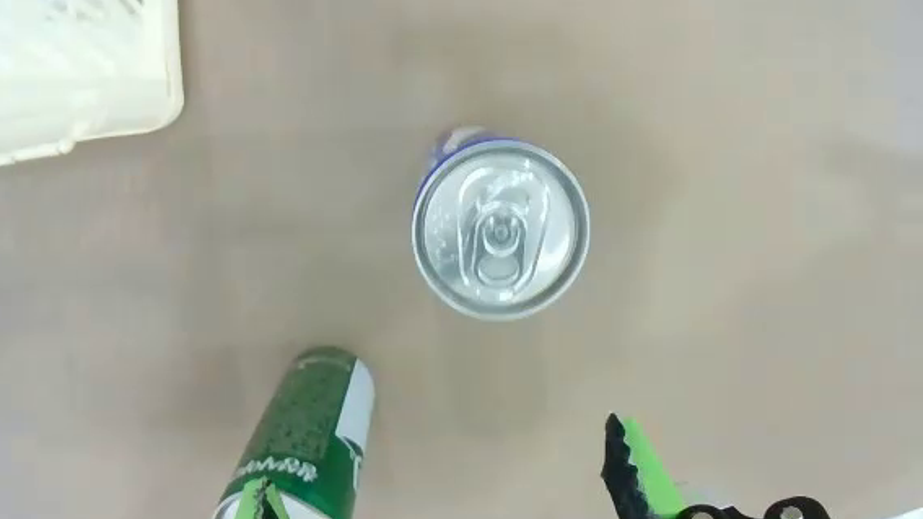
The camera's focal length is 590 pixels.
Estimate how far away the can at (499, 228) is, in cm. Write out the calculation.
True span: about 5.1 cm
Edge pixels: (471, 314), (528, 144)
Span in pixels = sqrt((528 - 471)^2 + (314 - 144)^2) = 179 px
Depth = focal length * true span / span in pixels = 590 * 5.1 / 179 = 16.8 cm
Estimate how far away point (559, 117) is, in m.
0.28
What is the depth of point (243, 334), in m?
0.32
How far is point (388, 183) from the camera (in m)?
0.29
